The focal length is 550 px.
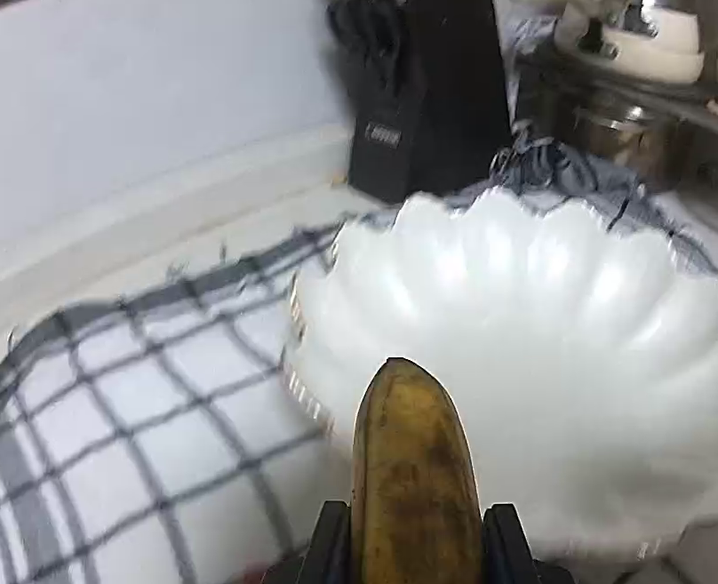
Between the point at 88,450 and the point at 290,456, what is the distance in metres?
0.13

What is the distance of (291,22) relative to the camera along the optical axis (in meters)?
0.47

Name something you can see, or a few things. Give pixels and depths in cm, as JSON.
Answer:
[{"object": "brown-speckled banana", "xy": [414, 559], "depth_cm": 9.2}]

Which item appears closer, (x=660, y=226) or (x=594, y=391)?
(x=594, y=391)

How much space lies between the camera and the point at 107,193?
1.435 ft

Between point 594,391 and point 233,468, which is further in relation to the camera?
point 594,391

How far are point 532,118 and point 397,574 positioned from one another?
61.4cm

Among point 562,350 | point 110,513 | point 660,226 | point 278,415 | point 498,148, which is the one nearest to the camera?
point 110,513

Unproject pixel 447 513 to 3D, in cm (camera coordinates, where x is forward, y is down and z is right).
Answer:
(9.9, 4.3, 1.7)

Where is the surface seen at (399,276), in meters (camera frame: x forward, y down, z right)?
(0.366, -0.011, 0.027)

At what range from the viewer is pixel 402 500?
10.1 cm

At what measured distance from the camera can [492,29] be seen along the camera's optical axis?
458 mm

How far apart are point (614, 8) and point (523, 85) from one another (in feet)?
0.50

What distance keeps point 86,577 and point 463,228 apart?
327 millimetres

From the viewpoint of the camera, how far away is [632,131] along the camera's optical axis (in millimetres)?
513

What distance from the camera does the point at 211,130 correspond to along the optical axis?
0.48 metres

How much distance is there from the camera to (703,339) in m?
0.31

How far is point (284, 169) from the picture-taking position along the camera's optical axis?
0.53 meters
